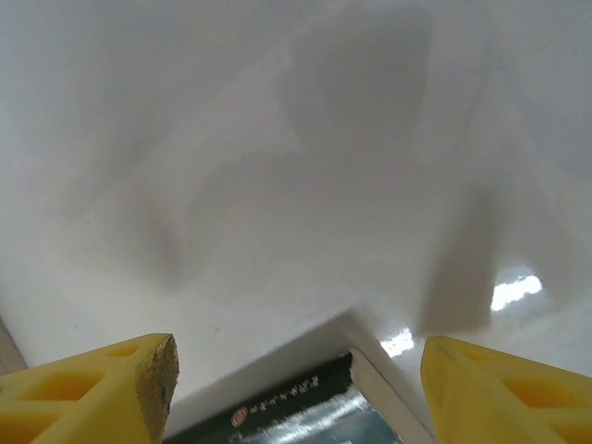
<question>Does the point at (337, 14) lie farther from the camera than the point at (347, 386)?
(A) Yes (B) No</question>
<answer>(B) No</answer>
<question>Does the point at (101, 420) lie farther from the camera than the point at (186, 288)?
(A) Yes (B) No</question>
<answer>(B) No</answer>
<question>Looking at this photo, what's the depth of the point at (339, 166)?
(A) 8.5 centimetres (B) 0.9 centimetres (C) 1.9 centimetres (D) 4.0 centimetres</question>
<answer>(A) 8.5 centimetres</answer>
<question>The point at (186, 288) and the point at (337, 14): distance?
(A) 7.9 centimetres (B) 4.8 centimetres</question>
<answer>(A) 7.9 centimetres</answer>
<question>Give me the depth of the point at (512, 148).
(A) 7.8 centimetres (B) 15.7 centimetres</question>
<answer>(A) 7.8 centimetres</answer>
